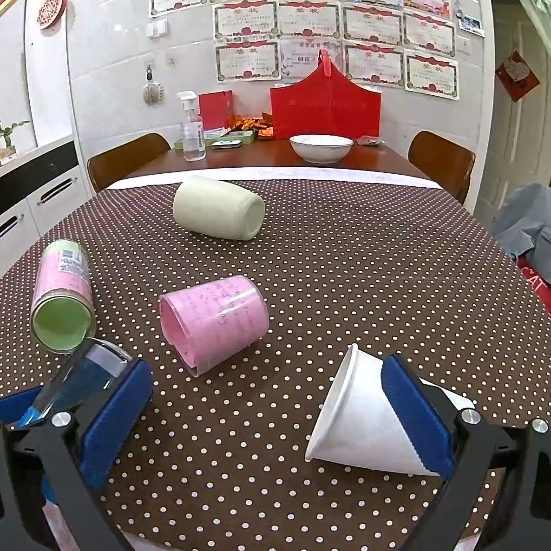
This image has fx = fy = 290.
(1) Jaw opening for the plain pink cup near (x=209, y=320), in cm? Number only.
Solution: 5.8
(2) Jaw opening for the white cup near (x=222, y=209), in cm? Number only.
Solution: 7.1
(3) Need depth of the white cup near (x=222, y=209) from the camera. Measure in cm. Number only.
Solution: 33.9
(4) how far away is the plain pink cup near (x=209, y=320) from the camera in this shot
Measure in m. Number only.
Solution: 0.192
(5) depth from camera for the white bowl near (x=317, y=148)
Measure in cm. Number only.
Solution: 64.5
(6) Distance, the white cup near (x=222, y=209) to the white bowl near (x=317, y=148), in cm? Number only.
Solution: 42.3
